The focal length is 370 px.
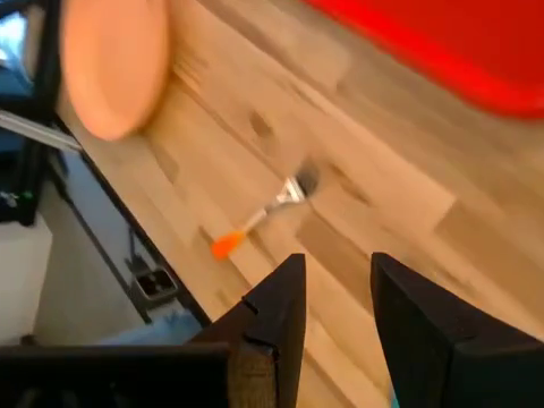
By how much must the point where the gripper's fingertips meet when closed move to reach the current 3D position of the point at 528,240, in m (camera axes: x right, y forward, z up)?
(0.163, 0.138, -0.007)

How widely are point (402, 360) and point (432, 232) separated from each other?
0.24m

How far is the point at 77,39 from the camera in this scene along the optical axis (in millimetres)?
582

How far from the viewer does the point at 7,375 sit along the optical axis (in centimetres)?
3.7

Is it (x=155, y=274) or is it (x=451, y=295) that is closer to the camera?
(x=451, y=295)

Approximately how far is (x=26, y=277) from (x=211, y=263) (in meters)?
3.38

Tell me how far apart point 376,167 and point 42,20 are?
0.66 meters

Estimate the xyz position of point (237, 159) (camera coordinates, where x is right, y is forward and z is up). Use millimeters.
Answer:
(-38, 423, 51)

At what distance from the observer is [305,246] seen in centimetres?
37.6

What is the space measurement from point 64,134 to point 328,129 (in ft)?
1.82

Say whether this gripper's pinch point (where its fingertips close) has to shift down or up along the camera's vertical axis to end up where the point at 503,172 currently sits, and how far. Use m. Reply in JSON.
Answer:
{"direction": "up", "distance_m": 0.042}

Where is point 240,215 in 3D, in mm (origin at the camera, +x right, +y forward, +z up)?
(-35, 431, -14)

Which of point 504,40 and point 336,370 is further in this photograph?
point 336,370

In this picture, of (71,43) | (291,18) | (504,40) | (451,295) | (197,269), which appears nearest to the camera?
(451,295)

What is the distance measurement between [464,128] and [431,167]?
3.8 cm

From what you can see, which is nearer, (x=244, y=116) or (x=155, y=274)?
(x=244, y=116)

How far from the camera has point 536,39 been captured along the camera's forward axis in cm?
22.8

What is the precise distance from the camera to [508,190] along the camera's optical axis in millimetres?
251

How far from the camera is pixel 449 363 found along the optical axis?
0.06 m

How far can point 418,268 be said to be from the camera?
0.30 m

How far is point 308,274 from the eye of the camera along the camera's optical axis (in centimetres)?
37.7

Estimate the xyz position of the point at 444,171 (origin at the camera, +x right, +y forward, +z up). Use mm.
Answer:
(136, 278, 25)

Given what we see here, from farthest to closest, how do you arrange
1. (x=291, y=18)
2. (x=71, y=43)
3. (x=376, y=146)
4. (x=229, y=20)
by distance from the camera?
(x=71, y=43) → (x=229, y=20) → (x=291, y=18) → (x=376, y=146)

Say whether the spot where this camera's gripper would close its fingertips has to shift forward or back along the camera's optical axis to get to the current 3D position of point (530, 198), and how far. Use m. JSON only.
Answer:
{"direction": "forward", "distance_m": 0.135}

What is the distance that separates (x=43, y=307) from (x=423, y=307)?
4.08 m

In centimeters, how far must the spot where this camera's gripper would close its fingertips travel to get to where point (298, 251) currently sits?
27.7

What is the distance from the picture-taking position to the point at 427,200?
0.949 feet
